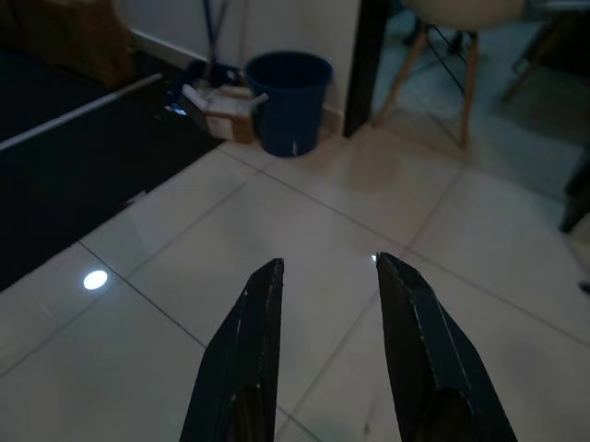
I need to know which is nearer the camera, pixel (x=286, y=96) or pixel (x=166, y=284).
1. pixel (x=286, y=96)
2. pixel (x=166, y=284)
2. pixel (x=166, y=284)
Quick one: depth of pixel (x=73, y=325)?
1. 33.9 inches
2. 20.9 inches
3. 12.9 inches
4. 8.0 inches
1. 33.9 inches
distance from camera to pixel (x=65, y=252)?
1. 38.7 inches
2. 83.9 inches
1. 38.7 inches
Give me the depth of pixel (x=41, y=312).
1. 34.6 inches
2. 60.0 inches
1. 34.6 inches
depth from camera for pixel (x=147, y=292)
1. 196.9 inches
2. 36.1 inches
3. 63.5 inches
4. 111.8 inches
2. 36.1 inches
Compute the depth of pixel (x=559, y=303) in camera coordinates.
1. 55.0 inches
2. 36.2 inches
2. 36.2 inches
